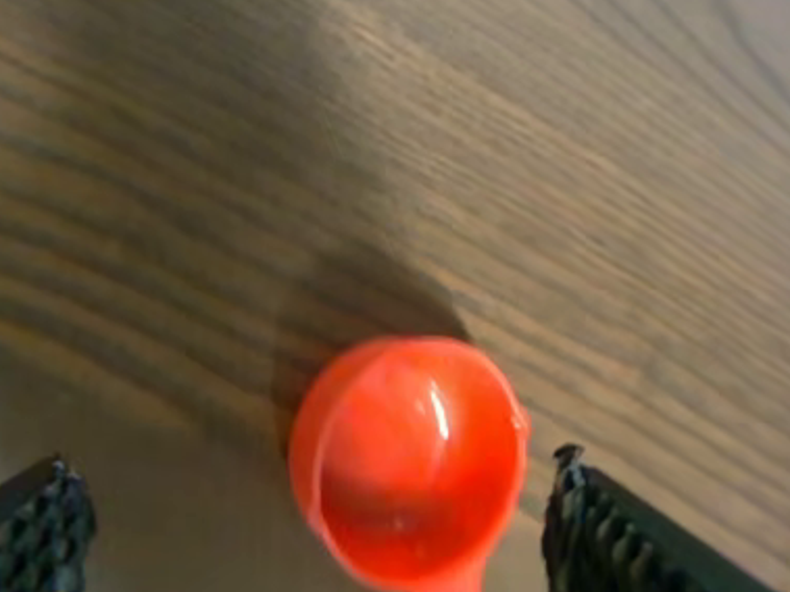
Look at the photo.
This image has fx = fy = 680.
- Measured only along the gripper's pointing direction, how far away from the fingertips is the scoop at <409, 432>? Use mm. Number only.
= 88
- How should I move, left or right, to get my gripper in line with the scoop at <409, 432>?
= right
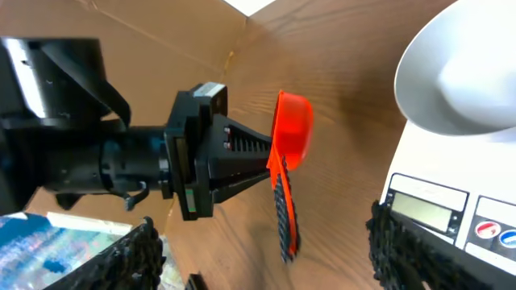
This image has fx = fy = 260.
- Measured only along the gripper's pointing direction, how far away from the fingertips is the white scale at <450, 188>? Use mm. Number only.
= 115
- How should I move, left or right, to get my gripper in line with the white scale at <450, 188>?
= right
